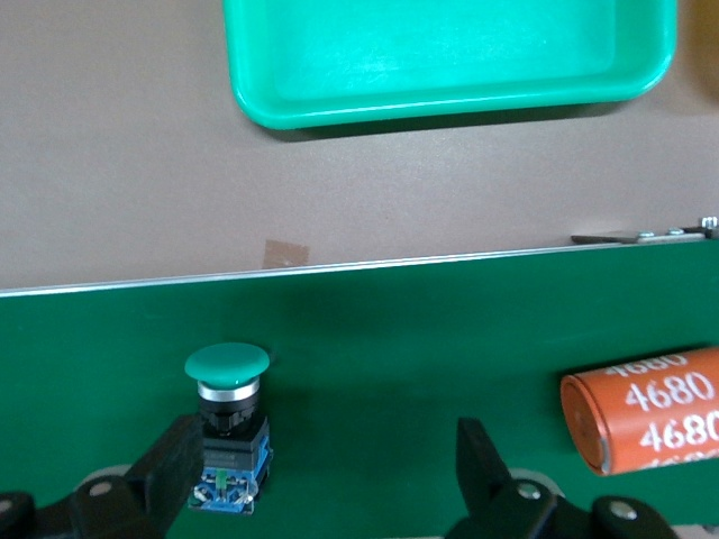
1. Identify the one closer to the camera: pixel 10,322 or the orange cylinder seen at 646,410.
The orange cylinder seen at 646,410
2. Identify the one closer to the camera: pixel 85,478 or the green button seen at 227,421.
The green button seen at 227,421
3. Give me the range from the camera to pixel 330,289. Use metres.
Roughly 0.218 m
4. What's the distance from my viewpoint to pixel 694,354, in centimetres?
Roughly 20.3 cm
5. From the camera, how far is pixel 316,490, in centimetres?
Roughly 22.9 cm
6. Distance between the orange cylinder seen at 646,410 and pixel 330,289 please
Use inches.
Roughly 5.9 in
